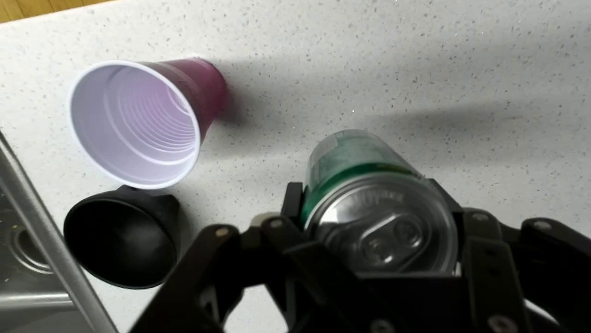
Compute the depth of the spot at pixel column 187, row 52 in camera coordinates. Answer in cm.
31.8 centimetres
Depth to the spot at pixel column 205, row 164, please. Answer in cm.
37.2 centimetres
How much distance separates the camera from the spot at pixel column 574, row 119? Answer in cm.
30.8 centimetres
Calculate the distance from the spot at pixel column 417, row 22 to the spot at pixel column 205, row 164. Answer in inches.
9.9 inches
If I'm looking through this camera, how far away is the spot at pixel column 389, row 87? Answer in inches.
12.4 inches
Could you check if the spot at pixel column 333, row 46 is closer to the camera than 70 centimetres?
Yes
